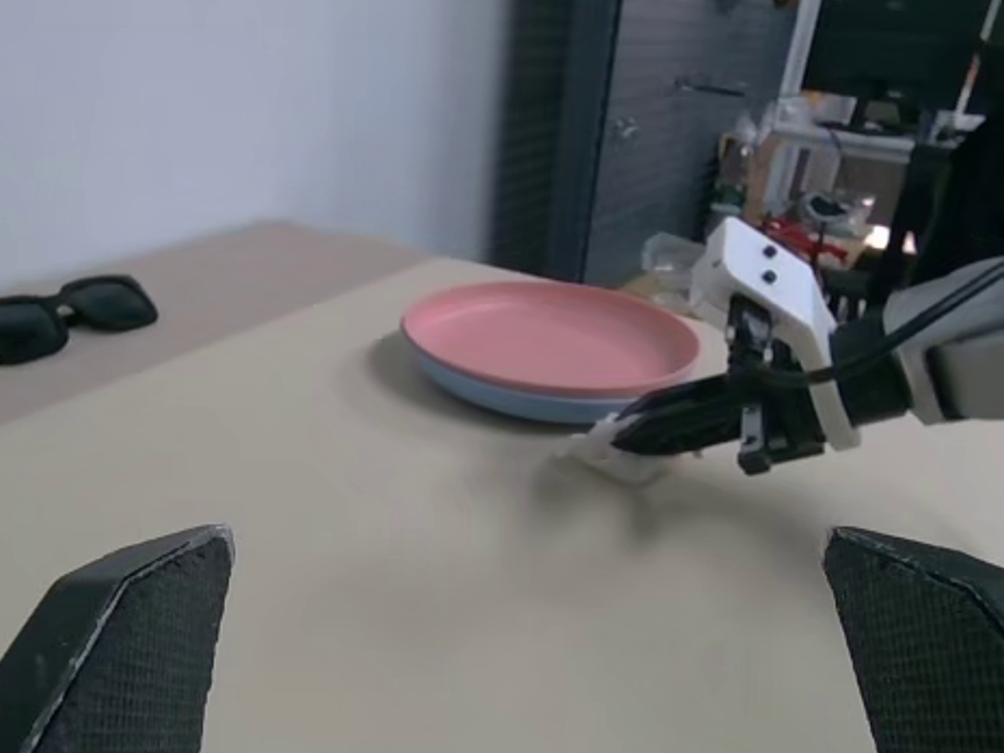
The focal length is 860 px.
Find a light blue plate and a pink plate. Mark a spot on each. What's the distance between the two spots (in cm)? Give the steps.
Light blue plate: pixel (514, 402), depth ≈ 47.1 cm
Pink plate: pixel (543, 337), depth ≈ 60.1 cm
Difference in the image plane ≈ 6.5 cm
Depth difference = 60.1 − 47.1 = 13.0 cm
Total distance = √(difference in the image plane² + depth difference²) = √(6.5² + 13.0²) = 14.5 cm
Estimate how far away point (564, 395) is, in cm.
46.4
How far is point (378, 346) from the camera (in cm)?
59.1
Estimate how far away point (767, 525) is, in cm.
41.4
